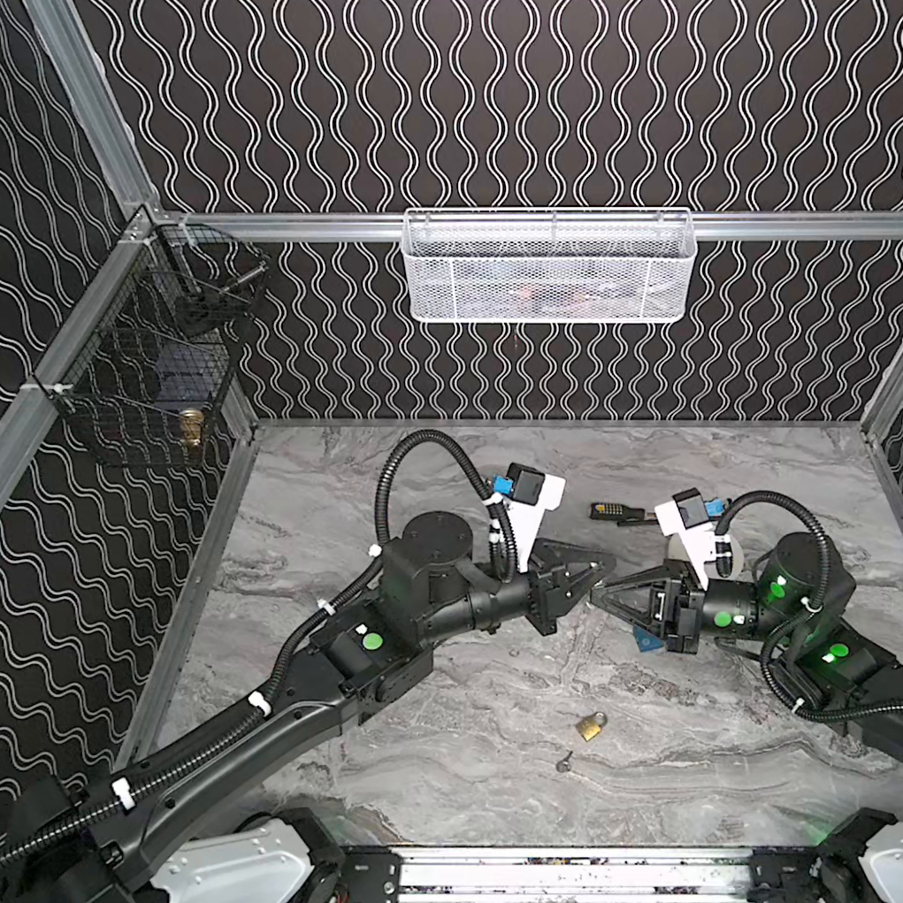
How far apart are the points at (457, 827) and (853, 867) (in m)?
0.43
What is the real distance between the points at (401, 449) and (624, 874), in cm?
59.0
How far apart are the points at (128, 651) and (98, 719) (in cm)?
10.1
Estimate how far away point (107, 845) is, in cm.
40.2
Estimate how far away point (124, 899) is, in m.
0.40
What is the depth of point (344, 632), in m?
0.53
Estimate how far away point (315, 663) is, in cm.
51.1
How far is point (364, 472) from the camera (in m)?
1.16
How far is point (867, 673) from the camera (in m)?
0.57
